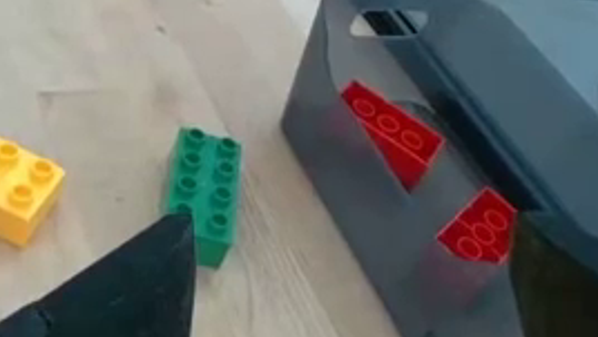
Query: Relative to point (3, 85), how far back does point (550, 208) sit?
A) 67 millimetres
B) 36 millimetres
Result: A
Query: Estimate the camera's range to point (581, 210).
A) 1037 millimetres
B) 642 millimetres
C) 397 millimetres
D) 1677 millimetres
Result: C
Query: Depth to point (449, 90), please.
A) 94 millimetres
B) 452 millimetres
C) 206 millimetres
Result: B
Query: At what distance from the camera does point (418, 88) appear?
A) 458 millimetres
B) 3873 millimetres
C) 933 millimetres
D) 1901 millimetres
Result: A
Query: is point (275, 141) closer than 500 millimetres to the camera
A) No
B) Yes
Result: B
Query: Please tell me the depth of point (300, 228) as seen from the camera.
A) 362 millimetres
B) 570 millimetres
Result: A
Query: how far apart point (581, 210) and point (550, 208)
A) 2 millimetres
B) 9 millimetres
C) 20 millimetres
D) 5 millimetres
Result: C
